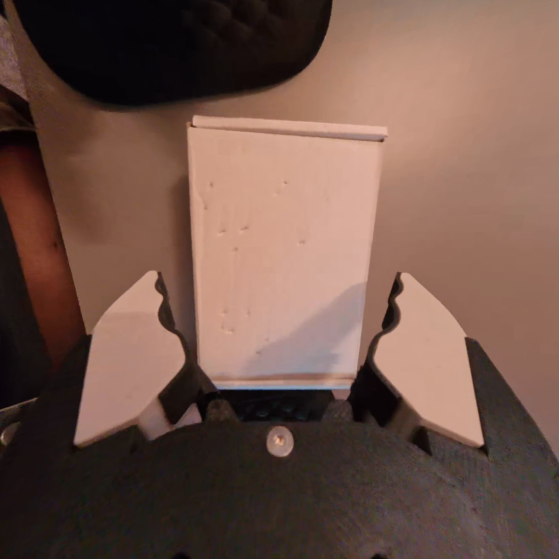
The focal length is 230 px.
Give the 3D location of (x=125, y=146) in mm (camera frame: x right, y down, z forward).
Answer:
(-108, -93, 165)

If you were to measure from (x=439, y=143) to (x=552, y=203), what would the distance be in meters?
0.12

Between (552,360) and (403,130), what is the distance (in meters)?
0.27

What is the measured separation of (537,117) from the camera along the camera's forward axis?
18.3cm

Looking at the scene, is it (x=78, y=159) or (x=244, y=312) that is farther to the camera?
(x=78, y=159)

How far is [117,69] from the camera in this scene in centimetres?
14.3

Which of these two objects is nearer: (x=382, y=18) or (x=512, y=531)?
(x=512, y=531)

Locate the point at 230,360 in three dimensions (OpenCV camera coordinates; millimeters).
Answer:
(-31, 52, 149)

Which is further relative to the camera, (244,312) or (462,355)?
(244,312)

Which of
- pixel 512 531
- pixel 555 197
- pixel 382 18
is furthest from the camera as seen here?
pixel 555 197

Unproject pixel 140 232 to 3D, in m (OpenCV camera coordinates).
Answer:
(-0.105, -0.035, 0.178)

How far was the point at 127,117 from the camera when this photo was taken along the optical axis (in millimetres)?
161

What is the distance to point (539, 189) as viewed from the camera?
0.20 meters

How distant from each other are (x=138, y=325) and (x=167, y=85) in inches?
6.18

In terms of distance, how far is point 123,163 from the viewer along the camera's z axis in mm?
167

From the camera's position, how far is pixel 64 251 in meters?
0.18

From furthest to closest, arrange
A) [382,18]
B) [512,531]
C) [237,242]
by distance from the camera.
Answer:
[382,18] → [237,242] → [512,531]

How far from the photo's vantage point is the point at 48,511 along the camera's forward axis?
43mm

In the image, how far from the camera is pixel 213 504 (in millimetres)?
41

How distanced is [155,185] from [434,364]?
19.5cm

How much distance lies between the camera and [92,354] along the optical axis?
73mm

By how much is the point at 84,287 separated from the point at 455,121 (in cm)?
31.2

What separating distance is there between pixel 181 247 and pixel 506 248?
27.4cm
